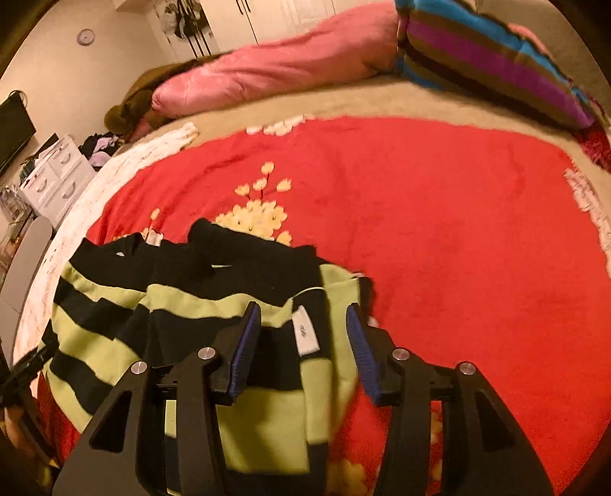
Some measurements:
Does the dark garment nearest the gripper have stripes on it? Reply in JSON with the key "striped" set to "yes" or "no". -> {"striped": "yes"}
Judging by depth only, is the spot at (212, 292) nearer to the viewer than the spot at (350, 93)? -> yes
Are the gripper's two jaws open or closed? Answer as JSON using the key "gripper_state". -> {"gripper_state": "open"}
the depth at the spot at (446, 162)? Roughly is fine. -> ~21 centimetres
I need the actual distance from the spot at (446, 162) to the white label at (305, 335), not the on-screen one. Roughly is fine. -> ~23 centimetres
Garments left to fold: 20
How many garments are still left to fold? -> There are 20 garments left to fold.
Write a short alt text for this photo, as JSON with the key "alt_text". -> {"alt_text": "A gripper over a bed with a striped garment lying on a red flowered blanket, with pillows and a white chest of drawers behind."}
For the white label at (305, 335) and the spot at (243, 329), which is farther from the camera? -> the white label at (305, 335)
